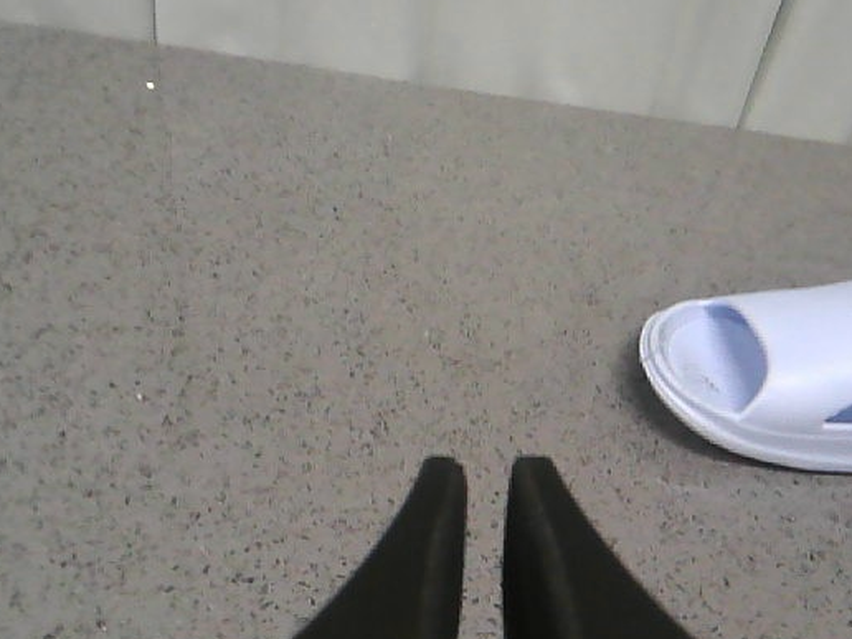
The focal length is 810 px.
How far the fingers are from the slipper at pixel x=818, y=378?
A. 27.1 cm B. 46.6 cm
A
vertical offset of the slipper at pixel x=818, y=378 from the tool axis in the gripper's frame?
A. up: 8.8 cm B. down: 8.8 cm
B
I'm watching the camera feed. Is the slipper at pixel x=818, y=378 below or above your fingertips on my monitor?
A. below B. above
B
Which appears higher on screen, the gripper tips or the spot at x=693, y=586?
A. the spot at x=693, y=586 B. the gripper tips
B
